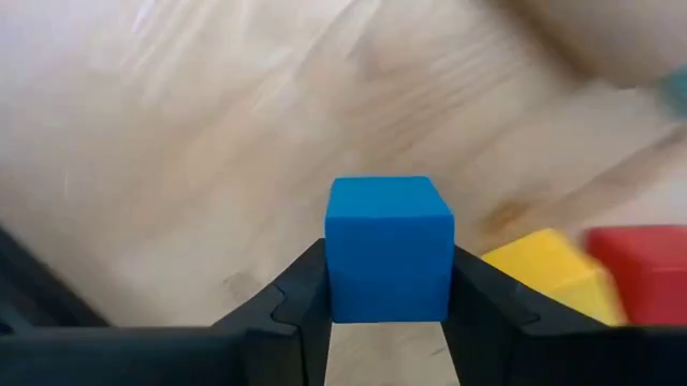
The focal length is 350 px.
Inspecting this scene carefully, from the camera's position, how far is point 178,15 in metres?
0.108

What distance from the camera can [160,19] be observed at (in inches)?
4.29

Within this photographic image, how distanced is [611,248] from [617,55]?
2.42 inches

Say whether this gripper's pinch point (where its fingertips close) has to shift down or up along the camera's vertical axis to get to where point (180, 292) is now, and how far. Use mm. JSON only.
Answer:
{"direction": "down", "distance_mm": 20}

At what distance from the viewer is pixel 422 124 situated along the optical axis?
0.377 ft

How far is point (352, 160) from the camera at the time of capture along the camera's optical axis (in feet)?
0.393

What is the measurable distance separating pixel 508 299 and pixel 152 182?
0.121 metres

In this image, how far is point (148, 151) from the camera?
123 millimetres

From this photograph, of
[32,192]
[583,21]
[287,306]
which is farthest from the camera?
[32,192]

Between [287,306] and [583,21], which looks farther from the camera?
[583,21]

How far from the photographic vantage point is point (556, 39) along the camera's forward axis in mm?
105

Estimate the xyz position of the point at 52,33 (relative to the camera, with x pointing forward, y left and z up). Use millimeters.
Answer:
(112, 96, 53)

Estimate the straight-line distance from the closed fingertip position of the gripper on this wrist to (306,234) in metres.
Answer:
0.032

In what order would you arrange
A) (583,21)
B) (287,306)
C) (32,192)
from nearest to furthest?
(287,306)
(583,21)
(32,192)

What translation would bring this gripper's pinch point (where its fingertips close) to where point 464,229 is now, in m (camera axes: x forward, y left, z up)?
(0.016, -0.033, 0.007)

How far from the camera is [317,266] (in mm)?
83

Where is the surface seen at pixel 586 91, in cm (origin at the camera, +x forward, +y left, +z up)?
(10.9, -7.6, 3.3)

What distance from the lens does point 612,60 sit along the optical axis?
0.106 m

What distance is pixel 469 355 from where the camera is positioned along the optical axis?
0.240ft

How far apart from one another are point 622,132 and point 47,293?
0.712ft

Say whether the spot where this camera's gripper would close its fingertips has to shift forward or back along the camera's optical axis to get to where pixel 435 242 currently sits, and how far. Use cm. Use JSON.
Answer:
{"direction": "back", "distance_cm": 2.9}

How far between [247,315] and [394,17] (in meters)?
0.093

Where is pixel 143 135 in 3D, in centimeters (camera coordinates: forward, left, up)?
(12.1, 7.1, 2.1)

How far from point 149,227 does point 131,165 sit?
24mm

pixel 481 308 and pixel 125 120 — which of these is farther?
pixel 125 120

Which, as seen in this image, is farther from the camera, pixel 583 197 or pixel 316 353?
pixel 583 197

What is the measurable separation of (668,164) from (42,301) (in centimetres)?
23.1
